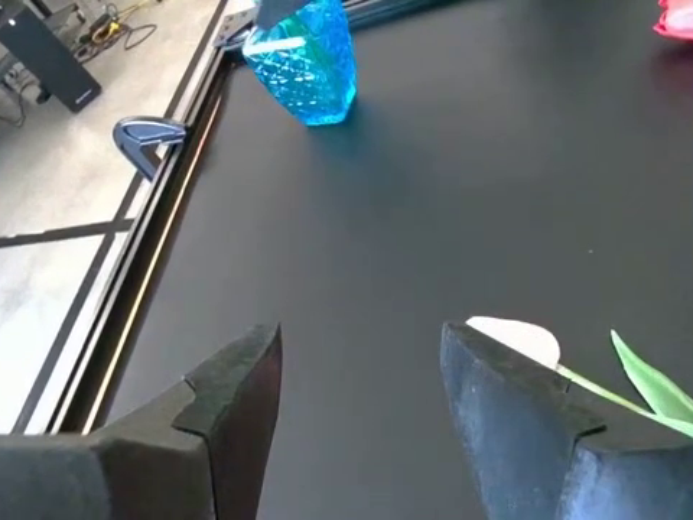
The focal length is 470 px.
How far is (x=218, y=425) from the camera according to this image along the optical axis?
59mm

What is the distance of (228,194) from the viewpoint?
41.5 cm

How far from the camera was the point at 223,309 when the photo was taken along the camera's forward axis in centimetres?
34.1

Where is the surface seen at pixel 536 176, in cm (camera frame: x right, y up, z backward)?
(12.3, 5.4, -30.8)

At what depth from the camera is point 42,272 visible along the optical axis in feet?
6.84

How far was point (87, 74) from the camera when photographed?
9.650 feet

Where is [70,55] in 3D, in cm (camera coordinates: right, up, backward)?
(-173.1, 127.9, -283.3)

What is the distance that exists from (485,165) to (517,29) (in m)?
0.15

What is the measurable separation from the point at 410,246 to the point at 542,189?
8.9 cm

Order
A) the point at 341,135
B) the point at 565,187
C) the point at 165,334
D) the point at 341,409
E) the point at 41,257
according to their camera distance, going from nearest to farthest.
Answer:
1. the point at 341,409
2. the point at 565,187
3. the point at 165,334
4. the point at 341,135
5. the point at 41,257

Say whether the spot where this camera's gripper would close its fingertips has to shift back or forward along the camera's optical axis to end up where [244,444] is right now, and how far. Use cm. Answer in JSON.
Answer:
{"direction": "back", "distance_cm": 3.9}

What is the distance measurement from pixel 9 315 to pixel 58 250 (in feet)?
1.16

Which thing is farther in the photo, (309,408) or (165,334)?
(165,334)

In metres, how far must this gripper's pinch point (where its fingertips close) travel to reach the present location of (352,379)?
0.17

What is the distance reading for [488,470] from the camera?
0.08 m

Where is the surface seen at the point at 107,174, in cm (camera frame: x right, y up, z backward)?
(-123.8, 44.4, -235.9)

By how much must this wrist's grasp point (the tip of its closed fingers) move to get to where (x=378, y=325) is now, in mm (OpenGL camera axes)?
(15, -20, -179)

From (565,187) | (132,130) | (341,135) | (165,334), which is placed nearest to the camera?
(565,187)

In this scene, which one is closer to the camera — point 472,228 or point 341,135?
point 472,228

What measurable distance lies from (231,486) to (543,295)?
0.23 meters

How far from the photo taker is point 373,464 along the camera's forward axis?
24.4 cm

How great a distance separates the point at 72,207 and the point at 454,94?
2.43m

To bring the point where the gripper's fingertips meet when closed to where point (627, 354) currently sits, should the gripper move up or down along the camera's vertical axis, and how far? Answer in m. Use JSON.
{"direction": "down", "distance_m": 0.025}

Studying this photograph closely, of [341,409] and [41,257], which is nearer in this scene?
[341,409]

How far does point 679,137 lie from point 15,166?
3.48 meters

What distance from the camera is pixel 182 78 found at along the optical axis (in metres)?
2.64

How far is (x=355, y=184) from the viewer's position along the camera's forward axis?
0.36 m
